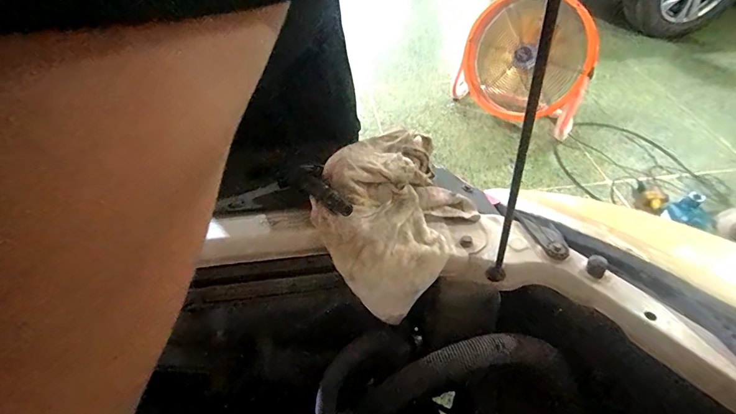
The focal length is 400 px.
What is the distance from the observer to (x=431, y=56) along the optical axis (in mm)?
2320

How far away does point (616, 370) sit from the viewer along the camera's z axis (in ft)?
1.678

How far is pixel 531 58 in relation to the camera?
5.486ft

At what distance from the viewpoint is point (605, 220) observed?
0.533 m

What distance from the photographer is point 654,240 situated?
0.495 m

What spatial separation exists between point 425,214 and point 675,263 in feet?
0.958

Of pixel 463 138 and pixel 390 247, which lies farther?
pixel 463 138

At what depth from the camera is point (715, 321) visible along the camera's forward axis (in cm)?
41.5

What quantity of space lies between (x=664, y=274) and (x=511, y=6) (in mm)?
1553

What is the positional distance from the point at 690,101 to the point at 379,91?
156.5 cm

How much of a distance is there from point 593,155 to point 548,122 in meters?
0.259

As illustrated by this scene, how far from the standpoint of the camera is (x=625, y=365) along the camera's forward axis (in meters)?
0.507

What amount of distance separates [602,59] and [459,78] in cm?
82.6

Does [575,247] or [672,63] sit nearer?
[575,247]

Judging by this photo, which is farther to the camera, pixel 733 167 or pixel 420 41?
pixel 420 41

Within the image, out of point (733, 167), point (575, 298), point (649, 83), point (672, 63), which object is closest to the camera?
point (575, 298)

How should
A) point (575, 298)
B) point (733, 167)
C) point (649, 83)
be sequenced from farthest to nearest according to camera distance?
point (649, 83) > point (733, 167) > point (575, 298)

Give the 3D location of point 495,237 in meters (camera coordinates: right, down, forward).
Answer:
(0.169, 0.041, 0.537)

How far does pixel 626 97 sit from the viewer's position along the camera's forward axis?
193.2 cm

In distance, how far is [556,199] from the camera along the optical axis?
23.11 inches

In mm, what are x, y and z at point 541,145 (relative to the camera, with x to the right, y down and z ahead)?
(737, -261, 1716)

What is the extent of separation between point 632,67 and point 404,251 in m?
2.229

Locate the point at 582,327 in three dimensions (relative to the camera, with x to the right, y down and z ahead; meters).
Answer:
(0.288, 0.161, 0.540)
